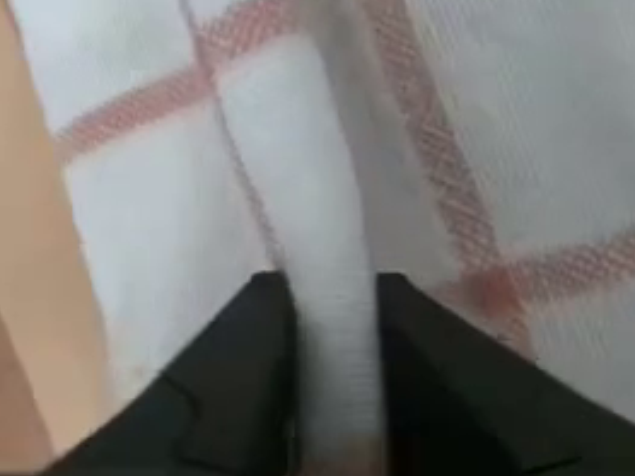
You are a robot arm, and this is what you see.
Please determine whether the surface at 44,368 is closer to the camera than the surface at 389,320. Return JSON.
=> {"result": false}
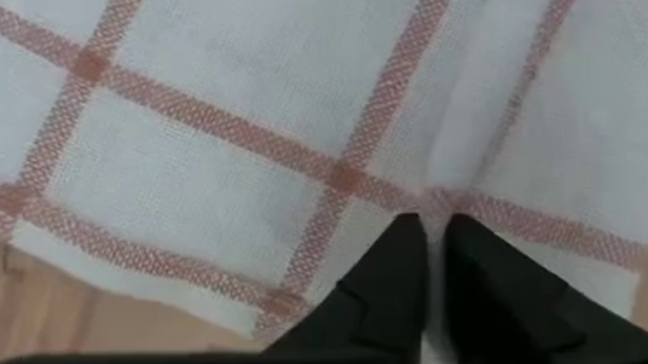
Please determine whether the surface at 357,267 is closer to the camera than the surface at 378,195. Return JSON.
=> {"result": true}
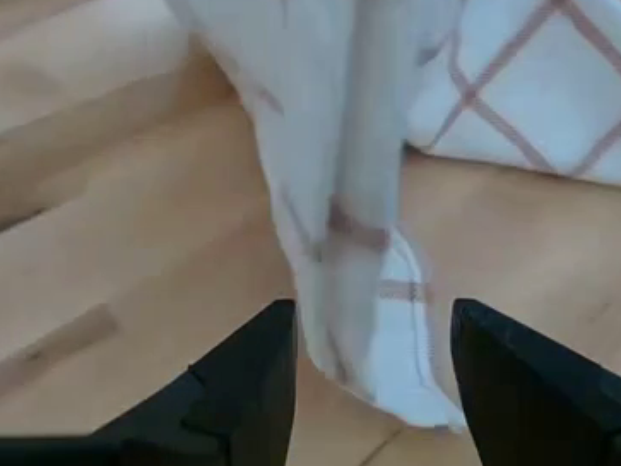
Please determine whether the surface at 182,220 is closer to the camera than the surface at 510,177. Return JSON.
=> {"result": true}
